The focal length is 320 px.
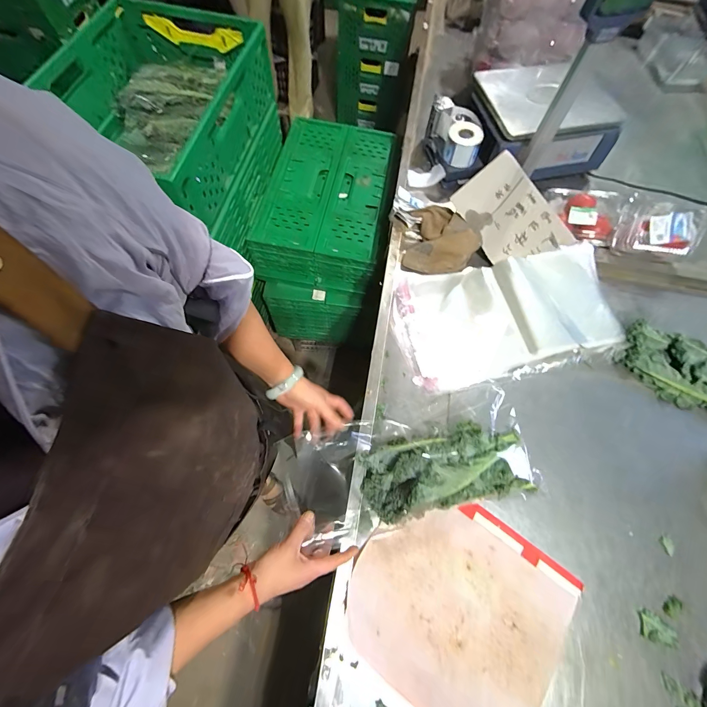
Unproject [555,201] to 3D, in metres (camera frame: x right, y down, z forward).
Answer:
(0.514, -0.388, 0.813)

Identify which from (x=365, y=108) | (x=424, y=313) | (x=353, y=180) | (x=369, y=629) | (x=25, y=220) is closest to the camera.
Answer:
(x=25, y=220)

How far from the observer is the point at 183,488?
0.904ft

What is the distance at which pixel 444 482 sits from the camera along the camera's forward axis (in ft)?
1.675

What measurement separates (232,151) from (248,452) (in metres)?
0.736

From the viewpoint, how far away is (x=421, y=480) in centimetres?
51.1

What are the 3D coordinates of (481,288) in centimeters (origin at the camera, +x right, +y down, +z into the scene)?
(30.2, -15.2, 75.1)

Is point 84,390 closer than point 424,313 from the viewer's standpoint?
Yes

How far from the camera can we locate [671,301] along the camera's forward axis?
791 millimetres

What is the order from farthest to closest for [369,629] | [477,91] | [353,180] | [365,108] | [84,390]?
1. [365,108]
2. [353,180]
3. [477,91]
4. [369,629]
5. [84,390]

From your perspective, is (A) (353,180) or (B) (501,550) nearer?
(B) (501,550)

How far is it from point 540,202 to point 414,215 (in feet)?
0.995

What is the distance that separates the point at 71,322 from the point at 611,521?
82.1cm

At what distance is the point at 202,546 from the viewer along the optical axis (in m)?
0.325

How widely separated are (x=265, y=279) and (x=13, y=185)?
86.0 cm

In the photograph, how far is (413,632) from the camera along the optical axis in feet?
1.636

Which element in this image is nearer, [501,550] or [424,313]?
[501,550]

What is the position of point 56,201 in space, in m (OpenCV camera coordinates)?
(-0.158, -0.081, 0.169)

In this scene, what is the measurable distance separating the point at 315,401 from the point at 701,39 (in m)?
1.743

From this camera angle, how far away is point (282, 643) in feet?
3.447

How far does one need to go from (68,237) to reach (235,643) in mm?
1410

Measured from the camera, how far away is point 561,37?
3.123 ft

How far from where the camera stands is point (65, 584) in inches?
7.40
